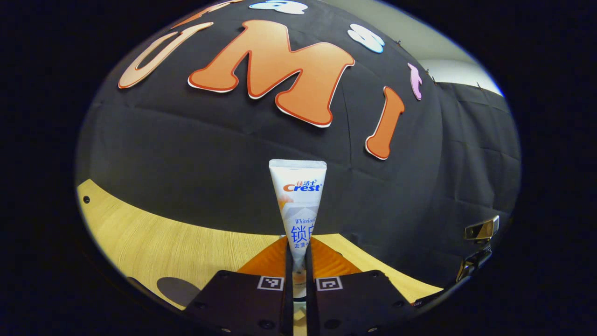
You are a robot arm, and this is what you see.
[request] I'd like the distance from the camera to the toothpaste seen at [299, 205]. I need it in millimeters.
[reply] 84 mm
[request] Find the distance between the spot at [268, 186] and the camera. I need it in millimeters.
[reply] 390 mm
[request] Check whether the distance from the camera to the spot at [387, 254] exceeds 300 mm. (Y/N)
[reply] Y
